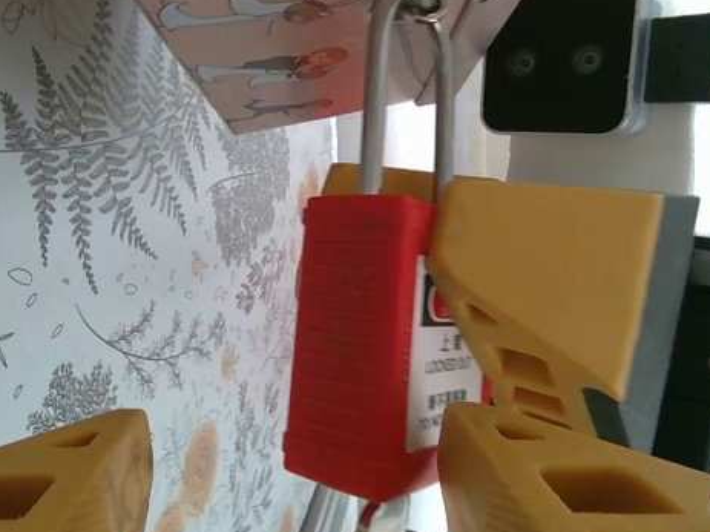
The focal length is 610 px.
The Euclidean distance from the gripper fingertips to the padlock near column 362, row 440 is 1.1 centimeters.
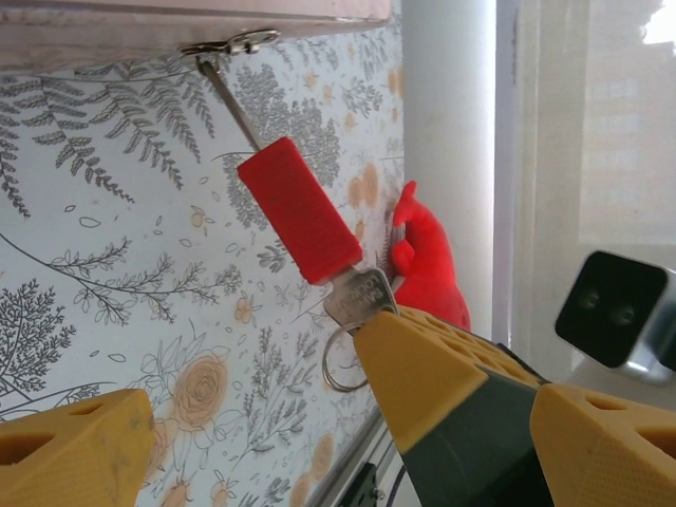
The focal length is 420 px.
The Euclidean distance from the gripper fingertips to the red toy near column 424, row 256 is 40.7 centimeters.
